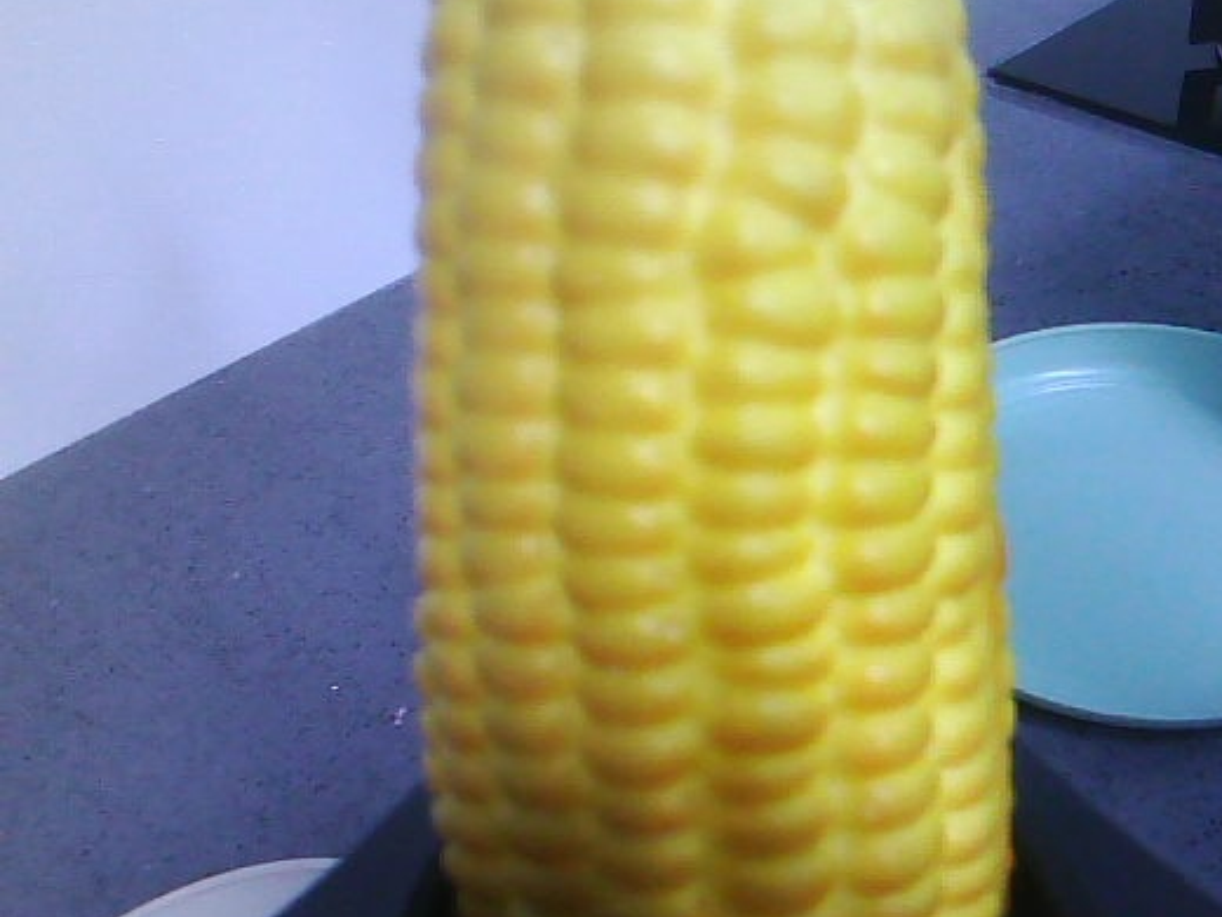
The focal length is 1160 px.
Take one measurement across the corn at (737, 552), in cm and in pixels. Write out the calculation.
Physical span ≈ 4.2 cm
Endpoints: (421, 552), (1002, 552)
Span in the image = 1002 - 421 = 581 px
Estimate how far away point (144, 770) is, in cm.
42.6
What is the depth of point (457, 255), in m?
0.077
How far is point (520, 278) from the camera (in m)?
0.075
